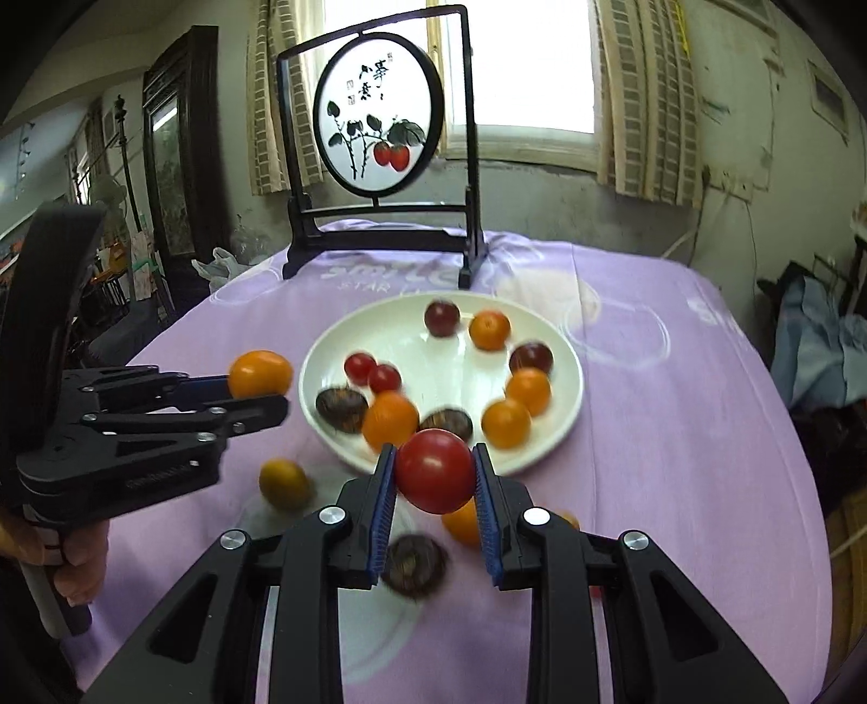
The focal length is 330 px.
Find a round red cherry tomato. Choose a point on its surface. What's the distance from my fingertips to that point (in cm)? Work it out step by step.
Where the fingertips would meet: pixel (437, 460), depth ≈ 12.9 cm
Round red cherry tomato: pixel (383, 377), depth ≈ 28.2 cm
Ahead = object depth - fingertip depth = 28.2 - 12.9 = 15.3 cm
Right of the fingertips ≈ -4.5 cm
Down from the fingertips ≈ -2.9 cm
Distance = √(ahead² + right² + down²) = √(15.3² + (-4.5)² + (-2.9)²) = 16.2 cm
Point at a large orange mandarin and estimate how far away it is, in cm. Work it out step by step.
Position in the image: (393, 416)
Edges: (367, 442), (409, 400)
Apparent span = √((409 - 367)² + (442 - 400)²) = 59 px
Physical span ≈ 4.3 cm
Depth = focal length × physical span / apparent span = 330 × 4.3 / 59 = 24.1 cm
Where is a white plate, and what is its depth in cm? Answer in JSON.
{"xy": [444, 372], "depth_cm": 32.7}
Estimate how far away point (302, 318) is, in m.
0.431
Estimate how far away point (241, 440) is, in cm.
27.2
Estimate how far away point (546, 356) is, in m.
0.286
